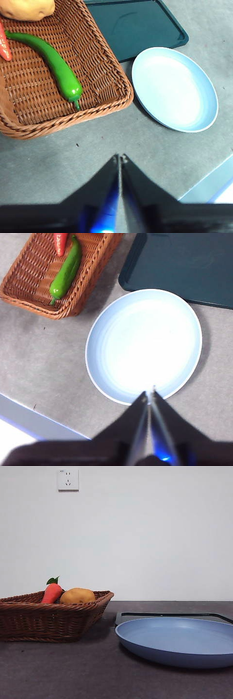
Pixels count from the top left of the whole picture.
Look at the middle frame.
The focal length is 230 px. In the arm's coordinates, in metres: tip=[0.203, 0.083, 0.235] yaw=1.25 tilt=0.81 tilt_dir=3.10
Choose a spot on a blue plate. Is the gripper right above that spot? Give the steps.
Blue plate: at (100, 379)
Spot straight below the gripper: (192, 433)
Gap right in the image ≈ -0.152 m
Gap up in the image ≈ 0.089 m
Image right, in the arm's axes = (cos(yaw), sin(yaw)) = (cos(1.25), sin(1.25)) = (0.315, 0.949)
Image up, in the arm's axes = (-sin(yaw), cos(yaw)) = (-0.949, 0.315)
Move = gap right × image right + gap up × image up = -0.152 × (0.315, 0.949) + 0.089 × (-0.949, 0.315) = (-0.132, -0.116) m
Target = tip + move = (0.203, 0.083) + (-0.132, -0.116) = (0.071, -0.033) m
Distance to move = √((-0.132)² + (-0.116)²) = 0.176 m
Lined up (within 0.02 m)? 0.176 ≥ 0.02, so no
